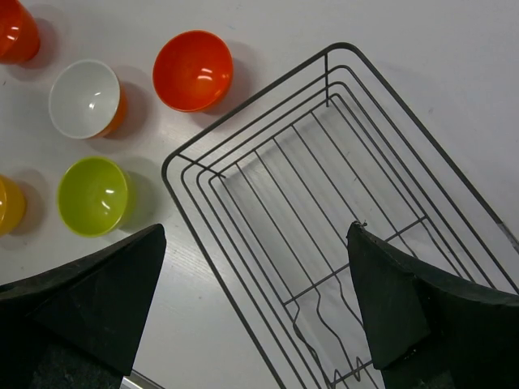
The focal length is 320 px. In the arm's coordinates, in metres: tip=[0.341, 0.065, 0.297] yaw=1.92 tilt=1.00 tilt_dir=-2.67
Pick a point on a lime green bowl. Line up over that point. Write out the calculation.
Lime green bowl: pixel (94, 190)
Spot straight below the gripper: (304, 231)
Error right in the picture ~ -0.307 m
Error up in the picture ~ 0.058 m
Picture right, in the arm's axes = (cos(yaw), sin(yaw)) = (cos(1.92), sin(1.92)) = (-0.342, 0.940)
Picture up, in the arm's axes = (-sin(yaw), cos(yaw)) = (-0.940, -0.342)
Move = error right * picture right + error up * picture up = -0.307 * (-0.342, 0.940) + 0.058 * (-0.940, -0.342) = (0.050, -0.308) m
Target = tip + move = (0.341, 0.065) + (0.050, -0.308) = (0.391, -0.243) m
Length of the move = sqrt(0.050**2 + (-0.308)**2) = 0.312 m
Already lined up (within 0.02 m)? 0.312 >= 0.02, so no
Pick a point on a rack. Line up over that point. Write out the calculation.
Rack: pixel (318, 156)
Spot straight below the gripper: (304, 231)
Error right in the picture ~ 0.020 m
Error up in the picture ~ 0.100 m
Picture right, in the arm's axes = (cos(yaw), sin(yaw)) = (cos(1.92), sin(1.92)) = (-0.342, 0.940)
Picture up, in the arm's axes = (-sin(yaw), cos(yaw)) = (-0.940, -0.342)
Move = error right * picture right + error up * picture up = 0.020 * (-0.342, 0.940) + 0.100 * (-0.940, -0.342) = (-0.101, -0.015) m
Target = tip + move = (0.341, 0.065) + (-0.101, -0.015) = (0.240, 0.050) m
Length of the move = sqrt((-0.101)**2 + (-0.015)**2) = 0.102 m
Already lined up (within 0.02 m)? 0.102 >= 0.02, so no
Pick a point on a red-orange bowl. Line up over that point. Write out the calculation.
Red-orange bowl: pixel (193, 64)
Spot straight below the gripper: (304, 231)
Error right in the picture ~ -0.154 m
Error up in the picture ~ 0.238 m
Picture right, in the arm's axes = (cos(yaw), sin(yaw)) = (cos(1.92), sin(1.92)) = (-0.342, 0.940)
Picture up, in the arm's axes = (-sin(yaw), cos(yaw)) = (-0.940, -0.342)
Move = error right * picture right + error up * picture up = -0.154 * (-0.342, 0.940) + 0.238 * (-0.940, -0.342) = (-0.171, -0.226) m
Target = tip + move = (0.341, 0.065) + (-0.171, -0.226) = (0.170, -0.161) m
Length of the move = sqrt((-0.171)**2 + (-0.226)**2) = 0.283 m
Already lined up (within 0.02 m)? 0.283 >= 0.02, so no
